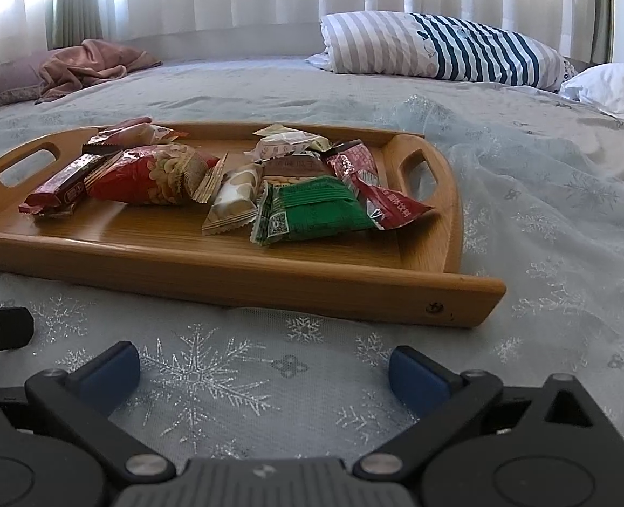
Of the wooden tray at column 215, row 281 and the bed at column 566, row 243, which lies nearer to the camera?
the wooden tray
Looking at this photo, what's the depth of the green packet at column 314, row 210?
8.7 inches
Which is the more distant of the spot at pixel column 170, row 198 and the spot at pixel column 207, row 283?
the spot at pixel column 170, row 198
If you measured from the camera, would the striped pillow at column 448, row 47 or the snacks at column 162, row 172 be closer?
the snacks
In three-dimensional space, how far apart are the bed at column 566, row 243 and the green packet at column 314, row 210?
6.6 inches
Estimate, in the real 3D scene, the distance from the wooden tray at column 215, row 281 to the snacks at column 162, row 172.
4.0 inches
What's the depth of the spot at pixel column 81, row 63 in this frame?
42.4 inches
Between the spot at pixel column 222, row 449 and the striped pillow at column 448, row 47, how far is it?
50.0 inches
